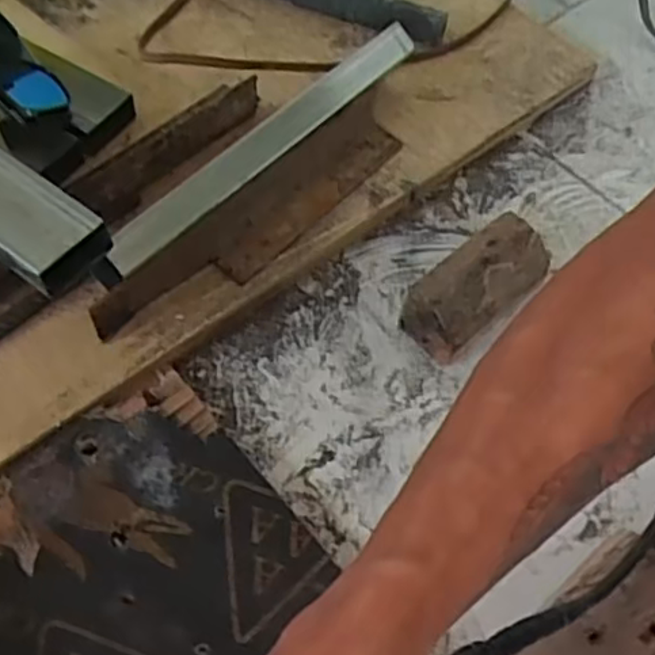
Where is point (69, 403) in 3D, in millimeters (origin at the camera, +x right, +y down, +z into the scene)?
(-159, 47, 475)

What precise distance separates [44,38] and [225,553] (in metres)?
0.469

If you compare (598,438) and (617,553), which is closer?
(598,438)

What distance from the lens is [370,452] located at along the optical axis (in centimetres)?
48.9

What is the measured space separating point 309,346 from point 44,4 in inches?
16.14

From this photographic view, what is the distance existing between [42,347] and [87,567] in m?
0.145

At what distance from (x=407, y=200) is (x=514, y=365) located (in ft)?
1.036

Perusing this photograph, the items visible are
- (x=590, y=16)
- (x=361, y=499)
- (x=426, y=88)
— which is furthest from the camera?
(x=590, y=16)

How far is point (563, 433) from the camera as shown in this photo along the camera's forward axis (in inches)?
10.72

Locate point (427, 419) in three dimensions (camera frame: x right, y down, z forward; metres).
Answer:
(0.065, 0.060, 0.503)

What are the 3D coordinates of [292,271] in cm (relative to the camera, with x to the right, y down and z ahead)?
(-2.5, -3.9, 53.9)

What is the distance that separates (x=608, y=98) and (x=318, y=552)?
467mm

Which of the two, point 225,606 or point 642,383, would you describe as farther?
point 225,606

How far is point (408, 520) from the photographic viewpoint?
0.275 m

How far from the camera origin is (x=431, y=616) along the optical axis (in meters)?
0.264

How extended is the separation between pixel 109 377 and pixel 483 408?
0.916 feet

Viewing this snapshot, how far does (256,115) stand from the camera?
0.610 meters

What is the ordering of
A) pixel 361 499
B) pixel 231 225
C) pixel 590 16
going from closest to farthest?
pixel 361 499, pixel 231 225, pixel 590 16

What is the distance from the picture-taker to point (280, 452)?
48.5cm

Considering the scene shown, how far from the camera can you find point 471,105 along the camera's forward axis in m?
0.624

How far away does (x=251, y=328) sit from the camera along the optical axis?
53.2cm

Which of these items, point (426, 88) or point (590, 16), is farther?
point (590, 16)

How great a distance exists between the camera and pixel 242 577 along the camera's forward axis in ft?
1.418
